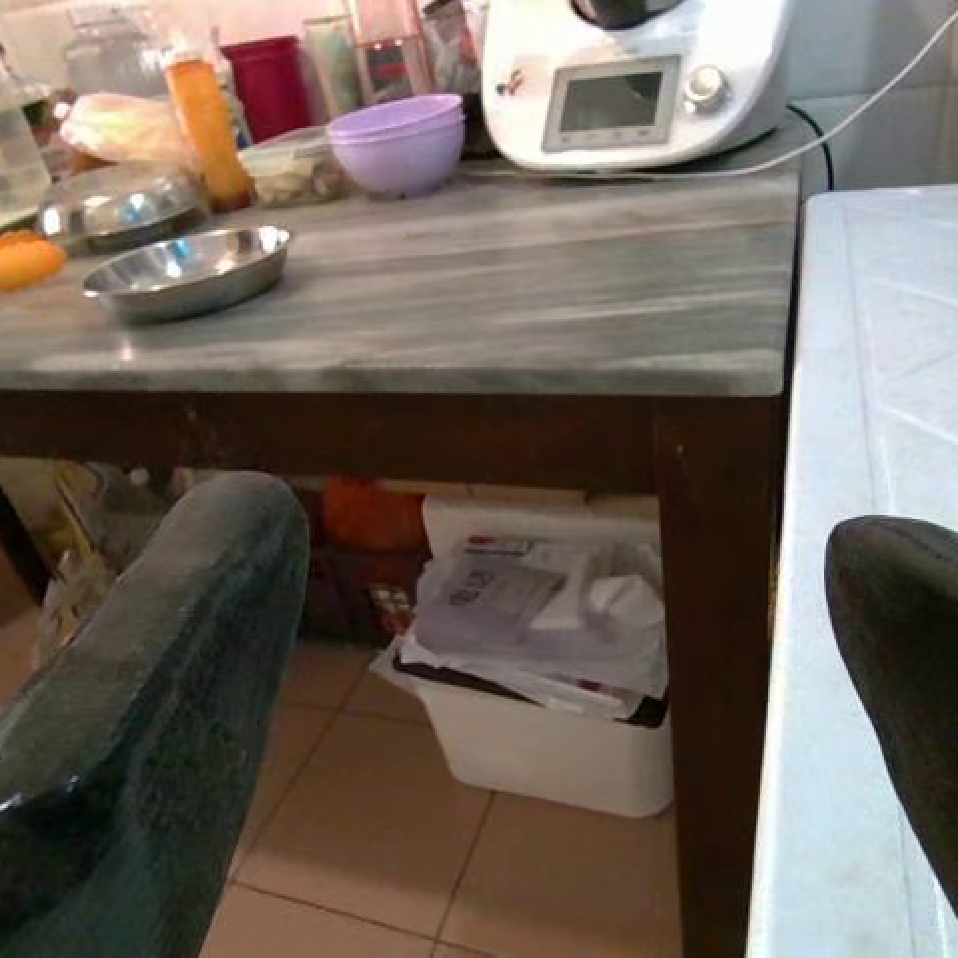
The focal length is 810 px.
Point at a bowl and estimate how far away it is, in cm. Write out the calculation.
Pixel: (178, 288)
Opposite edges: (96, 299), (286, 252)
Span in pixels = √((286 - 96)² + (299 - 252)²) = 196 px
True span ≈ 13.6 cm
Distance = focal length · true span / span in pixels = 810 · 13.6 / 196 = 56.2 cm
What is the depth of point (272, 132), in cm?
105.2
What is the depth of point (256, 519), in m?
0.085
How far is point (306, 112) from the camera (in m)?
1.064
